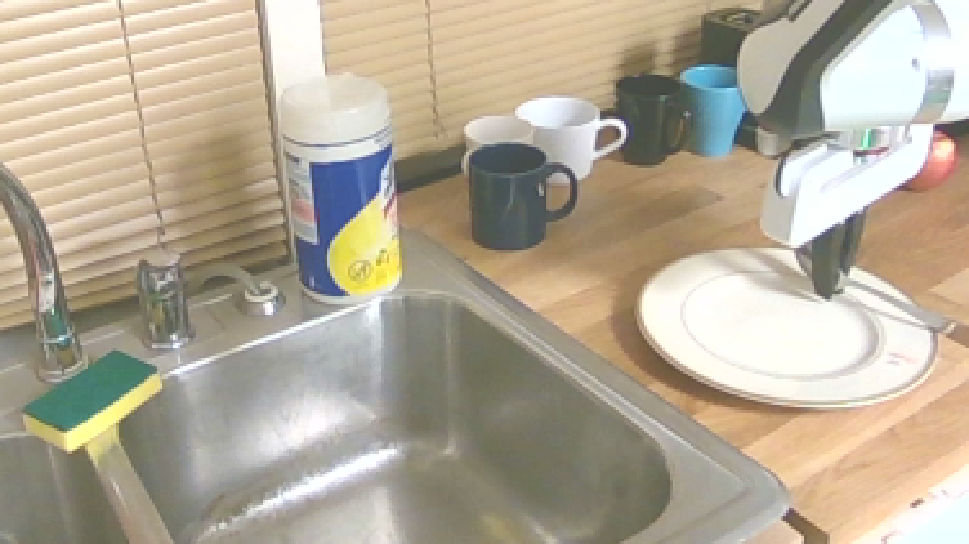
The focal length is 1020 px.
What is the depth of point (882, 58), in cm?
71.3
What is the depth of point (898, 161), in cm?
90.7
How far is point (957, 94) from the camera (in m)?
0.717
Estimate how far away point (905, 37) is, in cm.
71.5
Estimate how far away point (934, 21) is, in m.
0.717
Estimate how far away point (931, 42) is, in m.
0.711
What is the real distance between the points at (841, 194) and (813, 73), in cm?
21.9
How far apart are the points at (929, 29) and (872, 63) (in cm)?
4.7
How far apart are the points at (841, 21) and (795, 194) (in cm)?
22.6
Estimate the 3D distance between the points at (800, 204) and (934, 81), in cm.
16.0
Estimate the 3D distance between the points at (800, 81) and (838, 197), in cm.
21.0
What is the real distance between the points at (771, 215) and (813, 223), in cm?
3.5
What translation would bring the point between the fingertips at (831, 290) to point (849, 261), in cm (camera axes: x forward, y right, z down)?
-2.4, 0.5, -2.9
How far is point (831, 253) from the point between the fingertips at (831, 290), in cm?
5.3
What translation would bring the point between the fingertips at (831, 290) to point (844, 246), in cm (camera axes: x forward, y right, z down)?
-4.0, -0.7, -4.5
